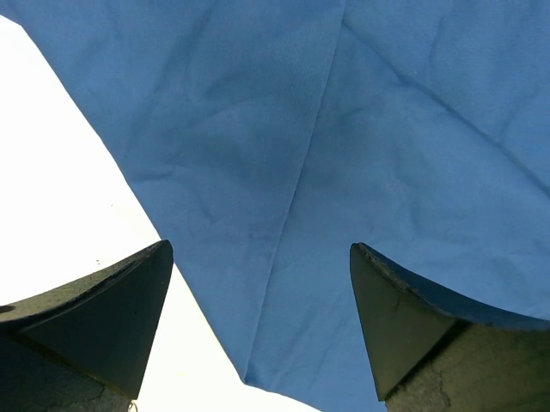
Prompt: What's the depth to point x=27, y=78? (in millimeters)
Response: Approx. 202 mm

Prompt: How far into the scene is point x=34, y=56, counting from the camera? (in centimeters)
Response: Approx. 19.7 cm

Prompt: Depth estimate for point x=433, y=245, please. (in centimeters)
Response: Approx. 26.9 cm

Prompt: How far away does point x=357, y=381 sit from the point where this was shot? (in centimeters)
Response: Approx. 33.3 cm

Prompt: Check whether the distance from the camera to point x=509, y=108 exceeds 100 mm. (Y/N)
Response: Y

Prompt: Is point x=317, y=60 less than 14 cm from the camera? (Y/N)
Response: N

